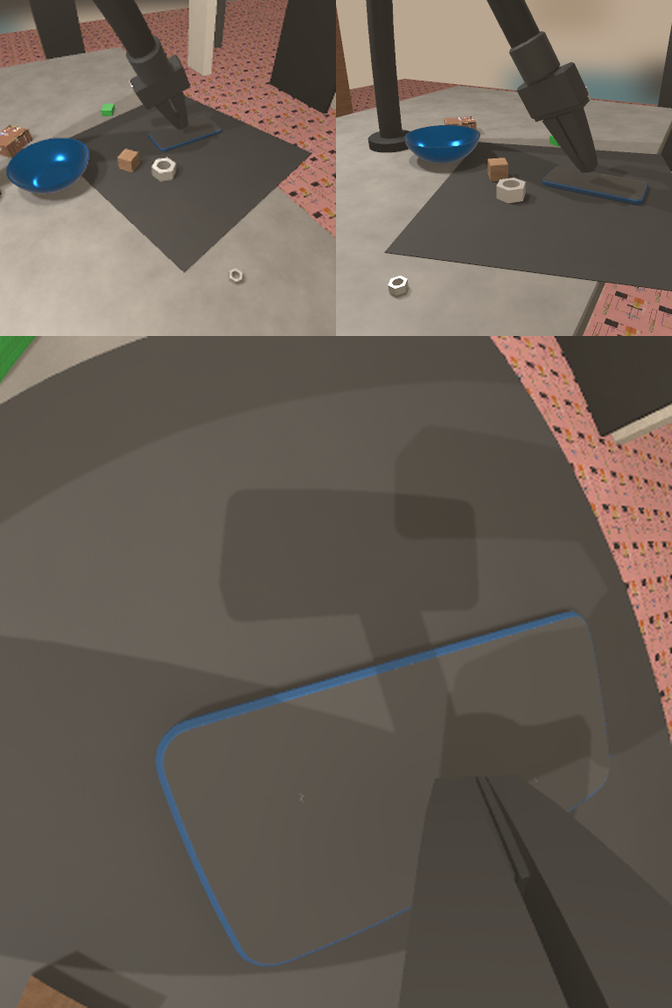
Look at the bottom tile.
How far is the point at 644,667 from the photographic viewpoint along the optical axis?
0.16 meters

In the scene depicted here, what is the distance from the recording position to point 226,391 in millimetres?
102

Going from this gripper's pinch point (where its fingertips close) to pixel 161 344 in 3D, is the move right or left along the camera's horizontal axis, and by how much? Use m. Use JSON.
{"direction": "left", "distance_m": 0.092}

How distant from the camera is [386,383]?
119 millimetres

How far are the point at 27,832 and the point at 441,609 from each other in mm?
136

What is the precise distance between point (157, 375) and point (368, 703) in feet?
0.38

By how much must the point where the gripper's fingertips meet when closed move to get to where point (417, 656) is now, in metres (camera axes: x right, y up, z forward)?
(-0.010, 0.037, 0.018)

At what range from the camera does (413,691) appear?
109mm

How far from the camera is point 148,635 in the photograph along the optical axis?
0.316 feet

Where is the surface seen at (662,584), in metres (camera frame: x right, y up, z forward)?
(1.455, 0.400, 1.419)

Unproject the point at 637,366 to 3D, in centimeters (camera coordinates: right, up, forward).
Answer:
(117.0, 125.5, 101.3)

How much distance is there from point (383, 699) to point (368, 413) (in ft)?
0.30

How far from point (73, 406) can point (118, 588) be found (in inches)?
2.44

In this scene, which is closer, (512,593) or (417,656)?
(417,656)

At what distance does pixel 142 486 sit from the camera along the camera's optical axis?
0.314 ft

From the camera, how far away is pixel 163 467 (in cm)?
9.7

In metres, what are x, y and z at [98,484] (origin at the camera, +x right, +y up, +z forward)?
(-0.066, 0.050, 0.091)

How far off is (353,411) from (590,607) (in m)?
0.12

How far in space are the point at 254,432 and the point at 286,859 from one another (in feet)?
0.39

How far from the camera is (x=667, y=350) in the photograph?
0.86 metres

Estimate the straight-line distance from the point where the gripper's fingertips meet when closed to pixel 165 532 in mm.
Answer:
104

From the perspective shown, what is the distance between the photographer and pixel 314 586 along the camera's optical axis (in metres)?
0.11
